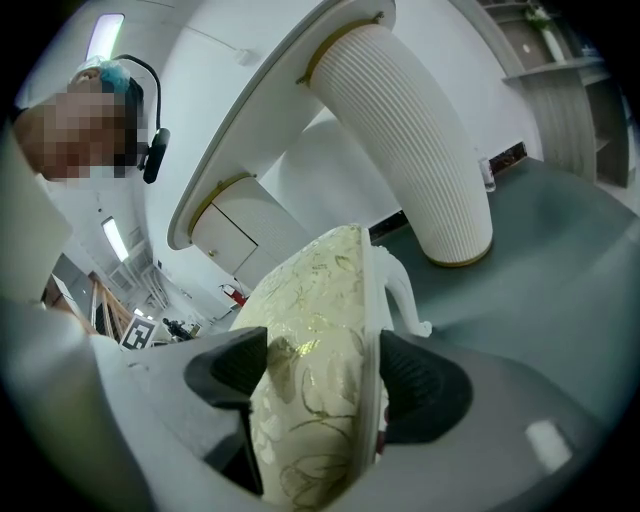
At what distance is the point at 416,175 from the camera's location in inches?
12.24

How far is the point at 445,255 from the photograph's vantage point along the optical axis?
16.72 inches

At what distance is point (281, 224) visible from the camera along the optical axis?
0.578m

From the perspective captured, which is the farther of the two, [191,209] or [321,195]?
[321,195]

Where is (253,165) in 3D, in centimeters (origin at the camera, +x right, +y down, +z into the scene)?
(-28.8, -38.4, 55.6)

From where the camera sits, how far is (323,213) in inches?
35.63

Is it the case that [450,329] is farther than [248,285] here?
No

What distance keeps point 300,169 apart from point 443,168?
695 mm

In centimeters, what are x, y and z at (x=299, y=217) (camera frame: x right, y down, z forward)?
(-14.1, -24.9, 96.3)

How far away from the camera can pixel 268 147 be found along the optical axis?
518 mm

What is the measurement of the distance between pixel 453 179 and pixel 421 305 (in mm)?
399

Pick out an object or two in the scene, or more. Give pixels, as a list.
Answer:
- cushion [321,291]

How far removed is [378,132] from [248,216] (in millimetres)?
475

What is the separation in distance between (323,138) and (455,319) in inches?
35.84

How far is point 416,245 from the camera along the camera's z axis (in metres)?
0.637

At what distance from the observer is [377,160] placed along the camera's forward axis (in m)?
0.371

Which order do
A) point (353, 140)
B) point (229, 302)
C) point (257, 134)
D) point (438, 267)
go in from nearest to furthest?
point (257, 134), point (438, 267), point (353, 140), point (229, 302)

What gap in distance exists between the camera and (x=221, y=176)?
1.344ft
